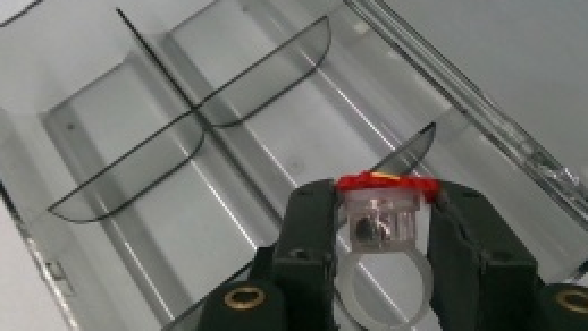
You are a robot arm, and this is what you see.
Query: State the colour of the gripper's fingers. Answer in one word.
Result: Black
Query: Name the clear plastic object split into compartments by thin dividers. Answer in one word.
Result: Box
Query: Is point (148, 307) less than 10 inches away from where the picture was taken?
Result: yep
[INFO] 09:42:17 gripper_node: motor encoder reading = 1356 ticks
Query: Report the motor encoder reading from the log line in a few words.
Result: 1356 ticks
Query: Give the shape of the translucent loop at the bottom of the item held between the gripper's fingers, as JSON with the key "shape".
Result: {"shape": "ring"}
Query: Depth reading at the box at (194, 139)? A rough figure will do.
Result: ~7 inches
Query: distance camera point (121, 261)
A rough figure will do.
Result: ~7 inches
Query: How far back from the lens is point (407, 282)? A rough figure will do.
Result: ~6 inches
